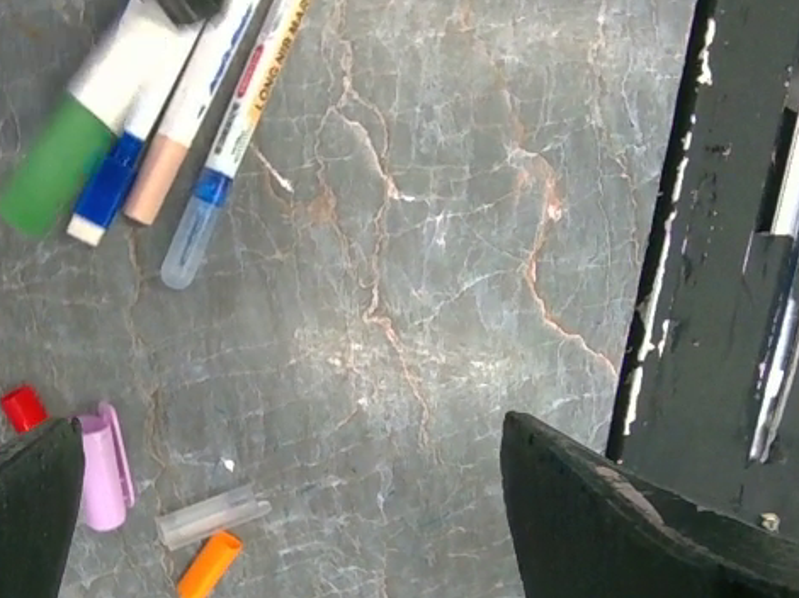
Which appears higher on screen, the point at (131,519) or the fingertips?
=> the fingertips
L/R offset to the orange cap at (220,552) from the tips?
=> 1.1 in left
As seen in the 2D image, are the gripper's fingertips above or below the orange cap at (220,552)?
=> above
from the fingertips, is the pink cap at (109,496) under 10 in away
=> yes
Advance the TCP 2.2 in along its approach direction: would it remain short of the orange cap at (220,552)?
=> no
